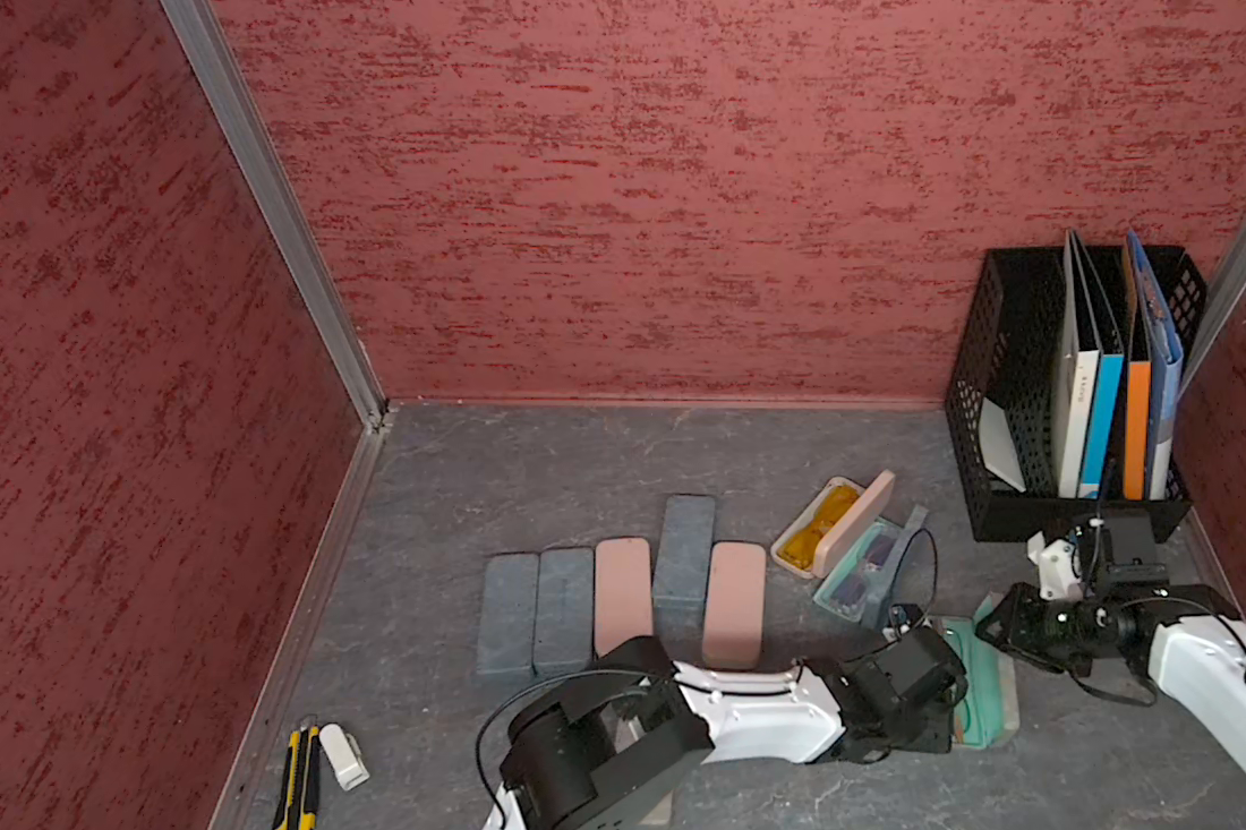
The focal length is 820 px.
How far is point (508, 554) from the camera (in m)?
1.04
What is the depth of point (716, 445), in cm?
118.9
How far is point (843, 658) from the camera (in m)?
0.75
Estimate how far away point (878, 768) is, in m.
0.89
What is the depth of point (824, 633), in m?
0.99
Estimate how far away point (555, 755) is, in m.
0.53
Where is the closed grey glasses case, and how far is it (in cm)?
(511, 582), 99.9 cm
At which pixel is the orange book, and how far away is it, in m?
(1136, 382), 0.894 m
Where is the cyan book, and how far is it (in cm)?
(1102, 446), 96.2 cm
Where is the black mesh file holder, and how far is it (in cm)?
(1000, 407), 121.9 cm
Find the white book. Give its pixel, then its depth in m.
(1075, 384), 0.897 m
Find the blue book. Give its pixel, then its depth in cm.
(1165, 376), 86.7 cm
